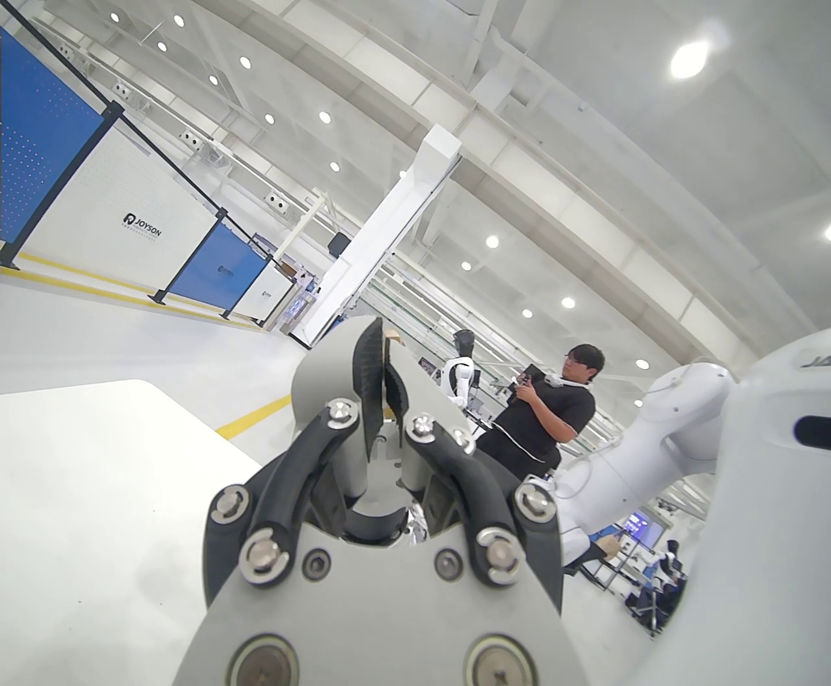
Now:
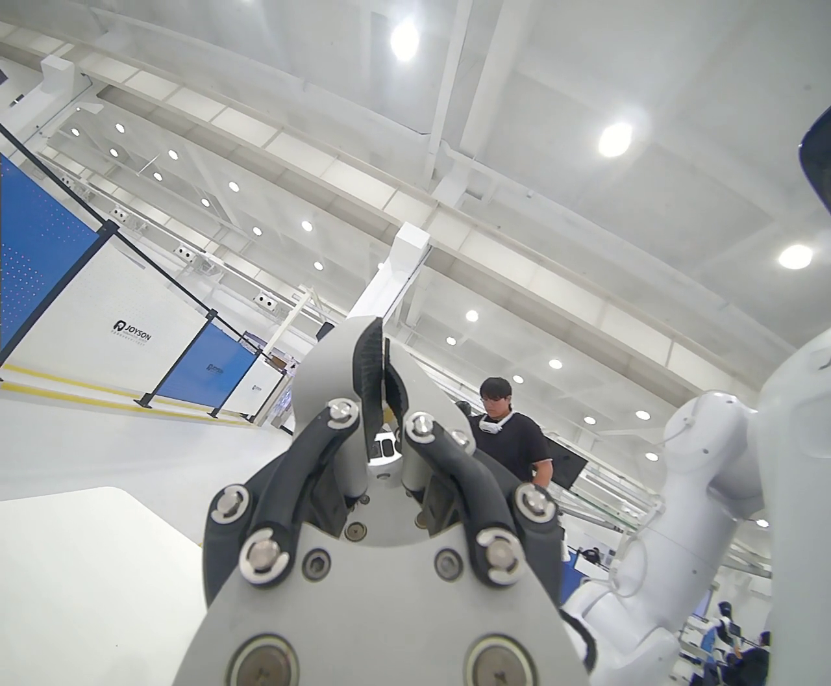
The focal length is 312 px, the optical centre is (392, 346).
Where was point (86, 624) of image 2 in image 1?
[125, 499]
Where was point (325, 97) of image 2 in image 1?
out of view
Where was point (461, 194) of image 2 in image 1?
[504, 96]
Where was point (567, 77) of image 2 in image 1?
out of view
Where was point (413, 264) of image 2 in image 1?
[438, 176]
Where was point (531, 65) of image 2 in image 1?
out of view
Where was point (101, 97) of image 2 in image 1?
out of view
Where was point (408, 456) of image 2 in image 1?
on the gripper
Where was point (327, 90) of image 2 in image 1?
out of view
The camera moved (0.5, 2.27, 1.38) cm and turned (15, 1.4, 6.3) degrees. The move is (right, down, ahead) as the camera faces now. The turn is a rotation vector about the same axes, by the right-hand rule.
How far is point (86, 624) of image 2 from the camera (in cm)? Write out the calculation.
Match in image 1: (125, 499)
Lens distortion: too large to triangulate
Estimated depth: about 27.5 cm
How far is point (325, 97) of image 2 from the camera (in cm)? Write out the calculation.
Match in image 1: out of view, so can't triangulate
Estimated depth: about 495.6 cm
